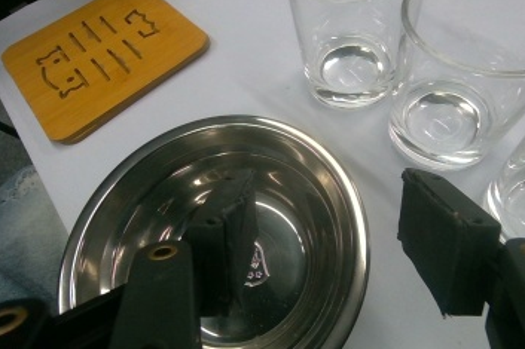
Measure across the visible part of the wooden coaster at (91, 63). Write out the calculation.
True size ~ 13.9 cm
Opposite edges: (29, 102), (178, 13)
Size in pixels = sqrt((178 - 29)**2 + (102 - 13)**2) = 174 px
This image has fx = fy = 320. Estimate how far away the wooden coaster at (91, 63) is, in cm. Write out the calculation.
Distance from the camera = focal length * true size / size in pixels = 320 * 13.9 / 174 = 25.6 cm
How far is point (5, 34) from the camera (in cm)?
31.1
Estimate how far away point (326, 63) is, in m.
0.193
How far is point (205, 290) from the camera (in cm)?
7.8
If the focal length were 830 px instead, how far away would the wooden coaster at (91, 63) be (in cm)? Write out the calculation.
Distance from the camera = focal length * true size / size in pixels = 830 * 13.9 / 174 = 66.3 cm
